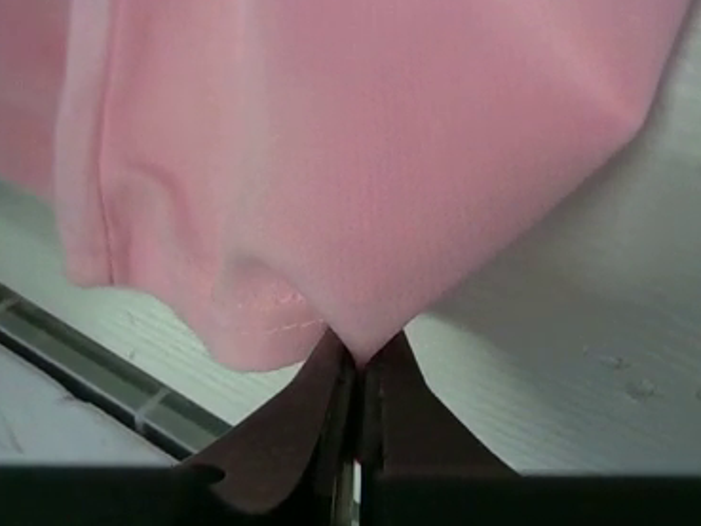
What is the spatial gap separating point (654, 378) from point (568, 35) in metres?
0.078

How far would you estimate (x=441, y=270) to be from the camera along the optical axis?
0.479 feet

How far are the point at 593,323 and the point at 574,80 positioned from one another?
0.188 feet

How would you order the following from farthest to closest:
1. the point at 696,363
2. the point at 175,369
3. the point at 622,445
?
the point at 175,369 → the point at 622,445 → the point at 696,363

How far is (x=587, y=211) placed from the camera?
149mm

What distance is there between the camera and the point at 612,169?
14.2cm

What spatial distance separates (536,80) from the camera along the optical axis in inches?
5.26

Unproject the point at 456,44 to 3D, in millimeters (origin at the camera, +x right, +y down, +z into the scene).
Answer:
(20, -41, 138)

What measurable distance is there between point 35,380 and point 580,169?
27.6 centimetres

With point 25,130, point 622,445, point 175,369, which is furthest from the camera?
point 175,369

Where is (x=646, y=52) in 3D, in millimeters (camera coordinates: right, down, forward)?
(51, -36, 124)

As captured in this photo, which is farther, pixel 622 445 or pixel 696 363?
pixel 622 445

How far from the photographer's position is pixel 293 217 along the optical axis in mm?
153

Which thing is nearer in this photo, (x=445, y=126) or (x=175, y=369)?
(x=445, y=126)

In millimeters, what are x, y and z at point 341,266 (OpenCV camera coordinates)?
(-2, 1, 145)

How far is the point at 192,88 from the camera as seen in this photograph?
0.181 meters

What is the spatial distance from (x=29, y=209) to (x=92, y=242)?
7.7 centimetres

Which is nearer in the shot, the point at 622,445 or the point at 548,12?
the point at 548,12

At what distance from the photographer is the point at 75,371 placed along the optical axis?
0.315 meters

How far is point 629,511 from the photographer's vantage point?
0.032 meters

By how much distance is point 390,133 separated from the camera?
0.481ft

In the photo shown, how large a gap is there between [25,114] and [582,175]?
155mm

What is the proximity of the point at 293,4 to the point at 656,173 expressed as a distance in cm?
8.0
